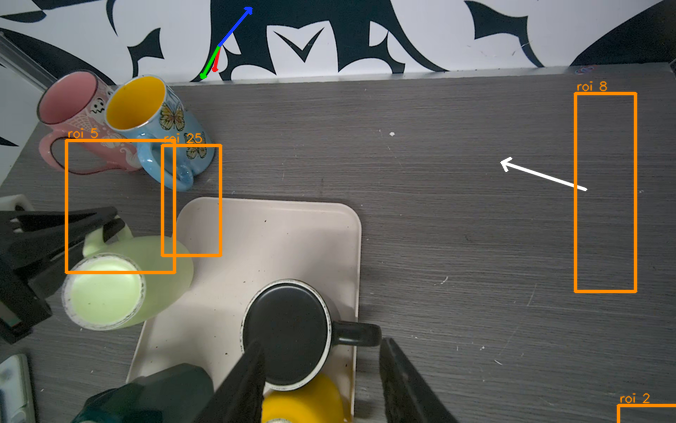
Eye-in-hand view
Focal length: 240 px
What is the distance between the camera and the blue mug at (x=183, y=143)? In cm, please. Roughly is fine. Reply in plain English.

Estimated at 33cm.

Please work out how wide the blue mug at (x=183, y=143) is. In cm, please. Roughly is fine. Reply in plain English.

I'd put it at 8cm.

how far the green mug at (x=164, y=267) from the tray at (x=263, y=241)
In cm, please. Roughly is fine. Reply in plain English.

It comes to 12cm.

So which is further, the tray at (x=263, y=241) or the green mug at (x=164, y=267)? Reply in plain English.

It would be the tray.

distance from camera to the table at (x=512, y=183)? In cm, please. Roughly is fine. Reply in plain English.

Close to 32cm.

